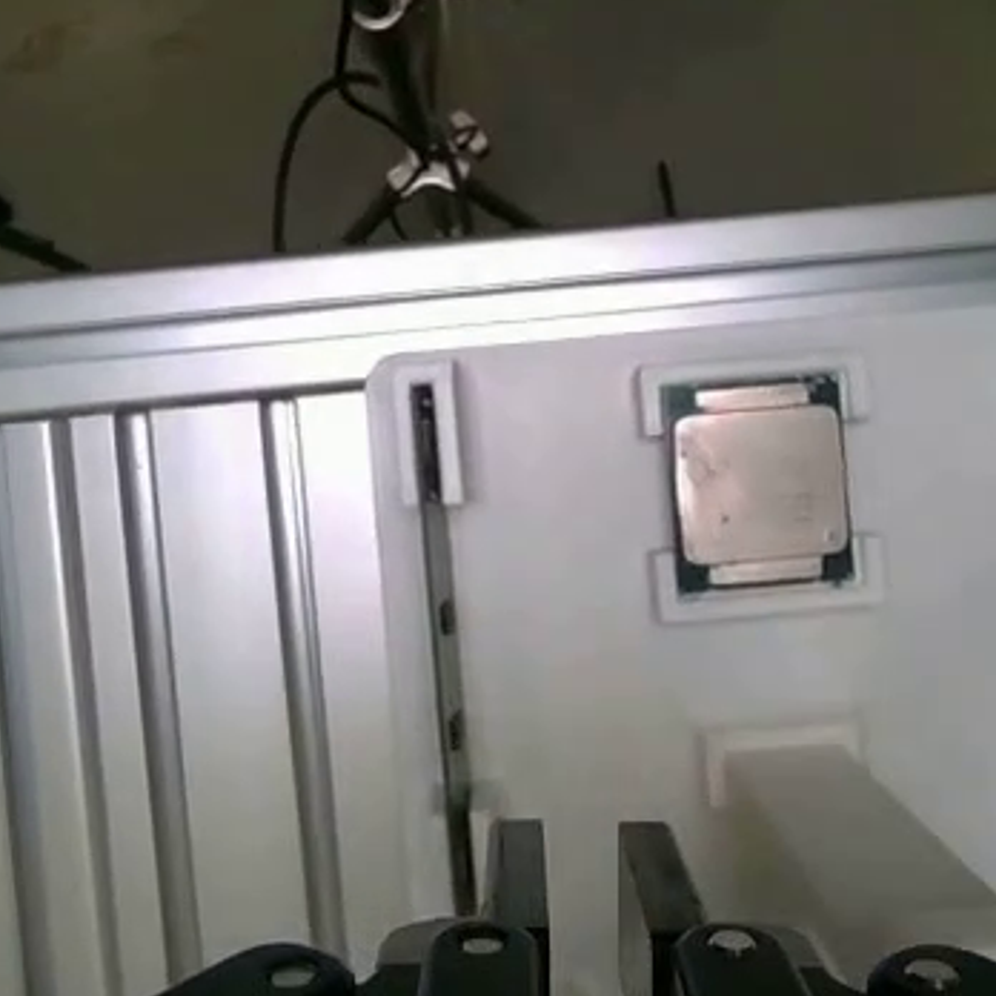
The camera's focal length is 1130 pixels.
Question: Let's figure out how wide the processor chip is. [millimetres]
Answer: 42 millimeters.

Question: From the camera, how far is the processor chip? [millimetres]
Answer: 280 millimeters.

